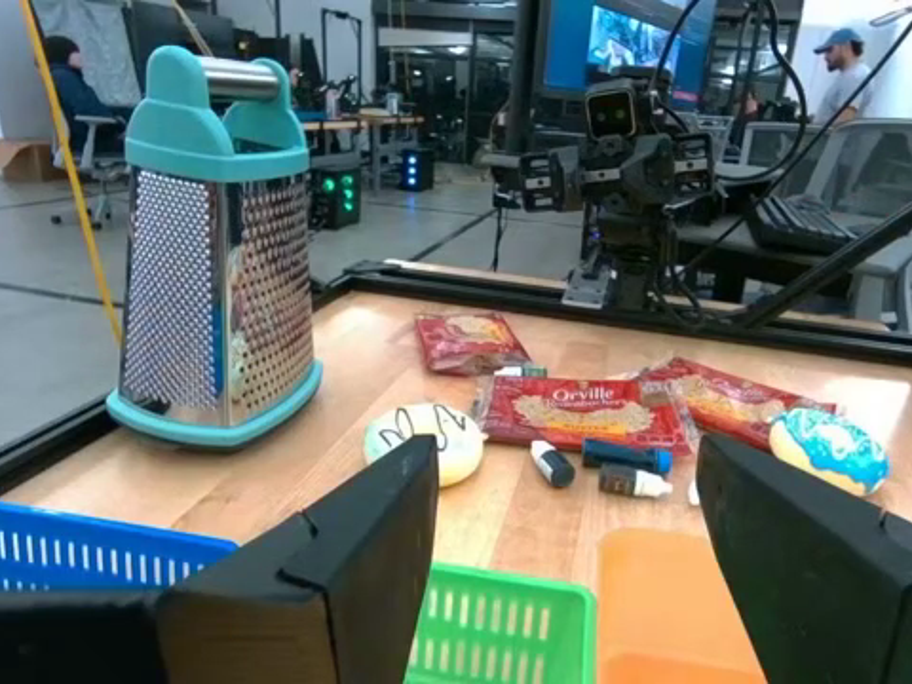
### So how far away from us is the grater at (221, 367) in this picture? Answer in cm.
Roughly 41 centimeters from the viewpoint.

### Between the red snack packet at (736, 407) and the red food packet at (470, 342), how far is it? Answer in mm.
~270 millimeters

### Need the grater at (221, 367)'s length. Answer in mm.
It's 253 millimeters long.

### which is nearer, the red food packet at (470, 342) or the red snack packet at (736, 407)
It's the red snack packet.

